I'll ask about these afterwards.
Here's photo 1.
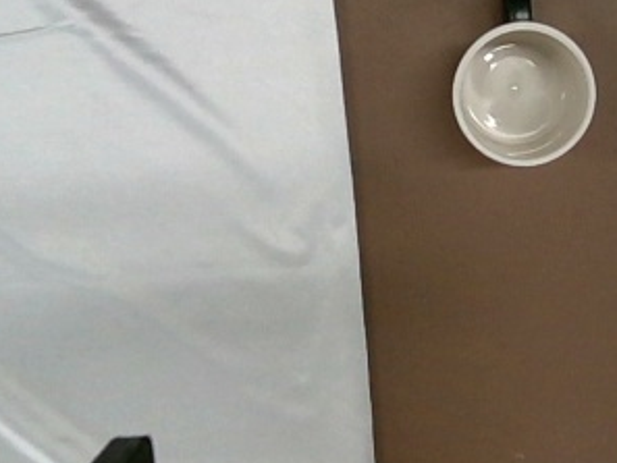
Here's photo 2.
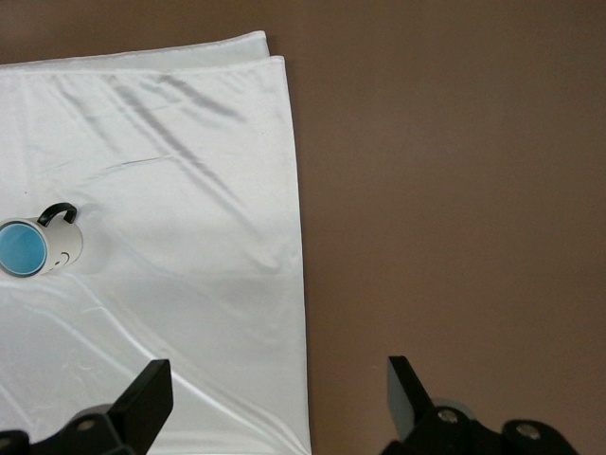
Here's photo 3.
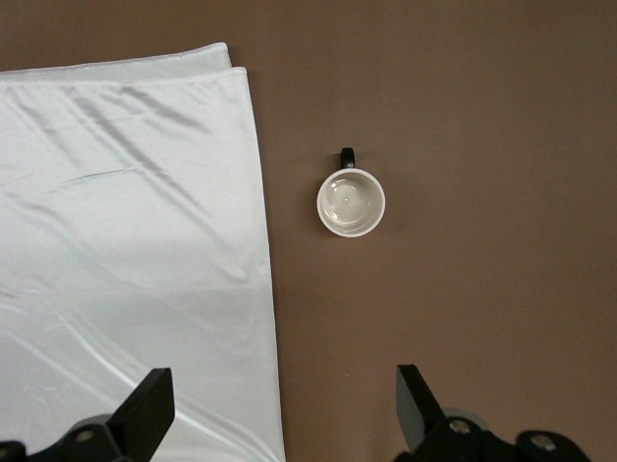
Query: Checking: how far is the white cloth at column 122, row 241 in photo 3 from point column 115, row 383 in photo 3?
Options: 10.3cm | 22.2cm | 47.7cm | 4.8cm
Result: 22.2cm
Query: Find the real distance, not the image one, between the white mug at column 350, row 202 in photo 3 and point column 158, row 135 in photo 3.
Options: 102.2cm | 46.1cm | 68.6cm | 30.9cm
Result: 30.9cm
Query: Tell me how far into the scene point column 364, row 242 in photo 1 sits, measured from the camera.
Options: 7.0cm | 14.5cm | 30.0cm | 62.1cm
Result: 62.1cm
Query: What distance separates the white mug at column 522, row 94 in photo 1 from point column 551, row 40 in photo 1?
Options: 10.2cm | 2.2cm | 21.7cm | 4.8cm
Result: 4.8cm
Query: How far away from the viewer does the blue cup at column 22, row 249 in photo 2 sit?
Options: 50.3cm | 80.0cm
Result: 50.3cm
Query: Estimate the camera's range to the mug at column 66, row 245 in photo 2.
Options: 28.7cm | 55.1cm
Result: 55.1cm
